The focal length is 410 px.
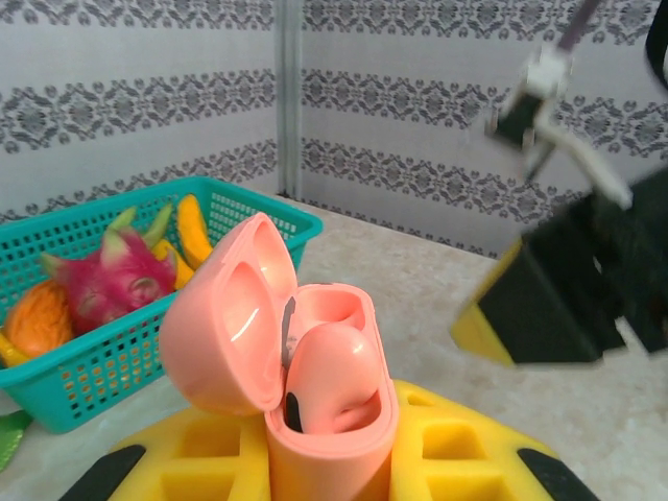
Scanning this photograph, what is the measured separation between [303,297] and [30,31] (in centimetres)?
55.2

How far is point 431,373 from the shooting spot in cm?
41.9

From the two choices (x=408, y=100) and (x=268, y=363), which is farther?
(x=408, y=100)

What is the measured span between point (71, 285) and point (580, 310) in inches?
16.68

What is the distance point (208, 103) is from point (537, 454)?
72.3 centimetres

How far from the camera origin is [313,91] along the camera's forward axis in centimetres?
79.7

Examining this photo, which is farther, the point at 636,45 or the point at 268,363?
the point at 636,45

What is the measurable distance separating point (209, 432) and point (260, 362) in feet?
0.05

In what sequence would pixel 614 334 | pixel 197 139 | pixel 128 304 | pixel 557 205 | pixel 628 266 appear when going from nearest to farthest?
pixel 628 266 → pixel 614 334 → pixel 128 304 → pixel 557 205 → pixel 197 139

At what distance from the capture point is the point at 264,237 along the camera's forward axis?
9.5 cm

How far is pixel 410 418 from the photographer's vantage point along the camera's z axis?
0.07m

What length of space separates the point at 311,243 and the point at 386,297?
0.18 meters

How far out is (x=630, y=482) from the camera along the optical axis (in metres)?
0.32

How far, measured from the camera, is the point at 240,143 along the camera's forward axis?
77.3 centimetres

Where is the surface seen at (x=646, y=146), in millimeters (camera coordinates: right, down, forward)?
(426, -143, 541)

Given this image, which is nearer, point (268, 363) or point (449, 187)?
point (268, 363)

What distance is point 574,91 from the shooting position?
56.3 centimetres

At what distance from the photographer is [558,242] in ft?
0.59

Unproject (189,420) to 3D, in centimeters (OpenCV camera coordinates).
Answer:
(-2.3, 2.8, 6.8)

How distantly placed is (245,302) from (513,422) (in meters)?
0.38

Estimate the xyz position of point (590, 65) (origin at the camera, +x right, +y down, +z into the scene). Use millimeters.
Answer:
(351, -252, 542)

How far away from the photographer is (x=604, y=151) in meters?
0.57

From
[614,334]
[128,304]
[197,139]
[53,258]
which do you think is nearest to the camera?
[614,334]
